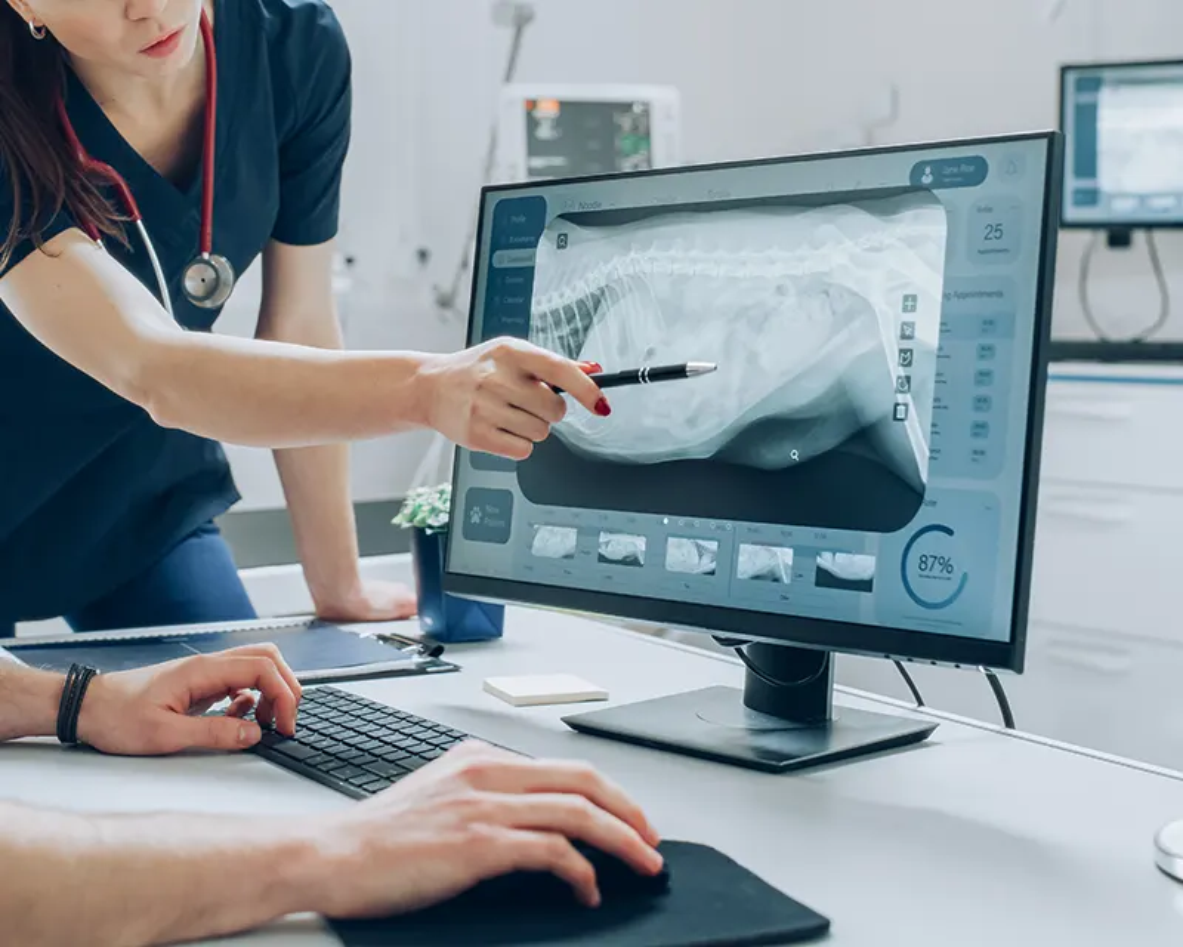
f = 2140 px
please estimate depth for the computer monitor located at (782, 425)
1.74 m
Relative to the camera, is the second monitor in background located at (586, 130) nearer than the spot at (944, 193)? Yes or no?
no
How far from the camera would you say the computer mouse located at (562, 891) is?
1.38 m
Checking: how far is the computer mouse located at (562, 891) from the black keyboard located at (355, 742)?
0.35 m
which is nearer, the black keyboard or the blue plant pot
the black keyboard
